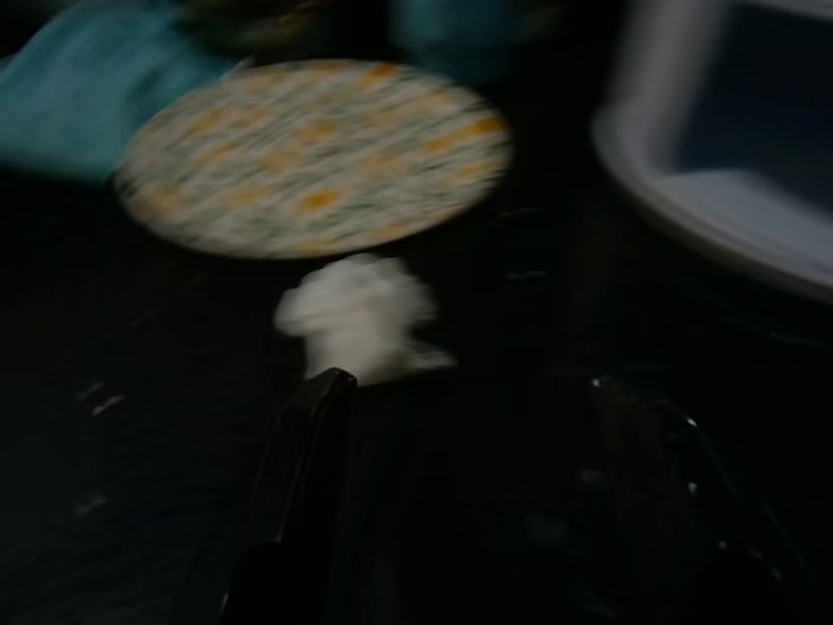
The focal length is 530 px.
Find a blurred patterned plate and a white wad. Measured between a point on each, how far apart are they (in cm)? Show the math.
Blurred patterned plate: pixel (314, 156), depth ≈ 28.2 cm
White wad: pixel (357, 313), depth ≈ 19.6 cm
Offset in the image plane ≈ 9.0 cm
Depth offset = 28.2 - 19.6 = 8.6 cm
Total distance = √(offset in the image plane² + depth offset²) = √(9.0² + 8.6²) = 12.4 cm
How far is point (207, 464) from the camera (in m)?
0.165
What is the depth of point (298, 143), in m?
0.291
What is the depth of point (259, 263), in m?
0.231
